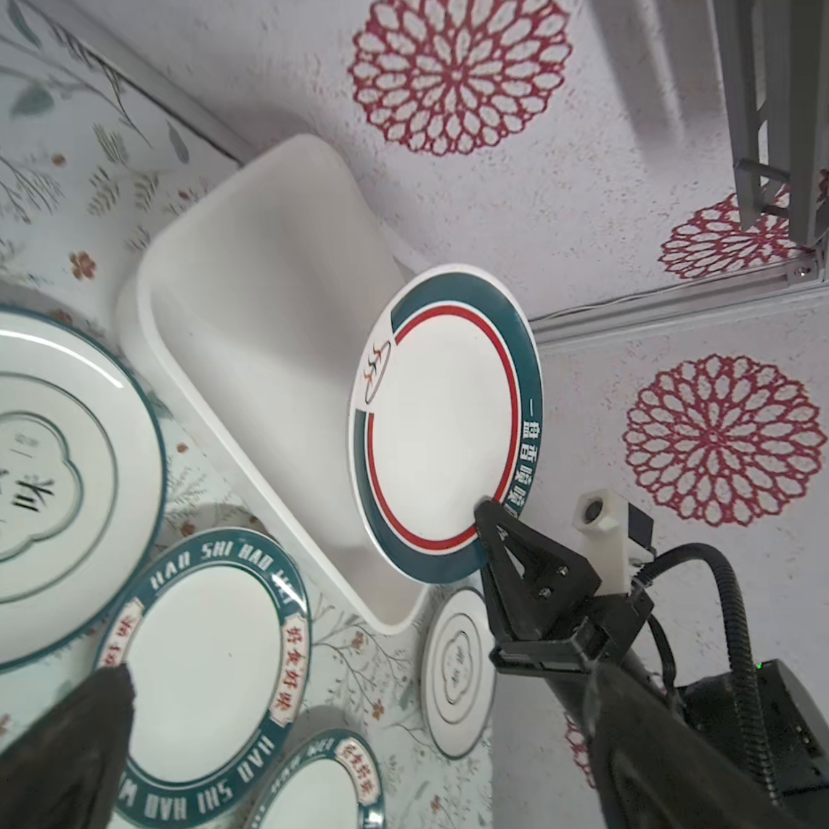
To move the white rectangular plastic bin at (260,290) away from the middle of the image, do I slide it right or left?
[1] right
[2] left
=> [2] left
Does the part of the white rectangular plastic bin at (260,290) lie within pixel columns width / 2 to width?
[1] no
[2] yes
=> [1] no
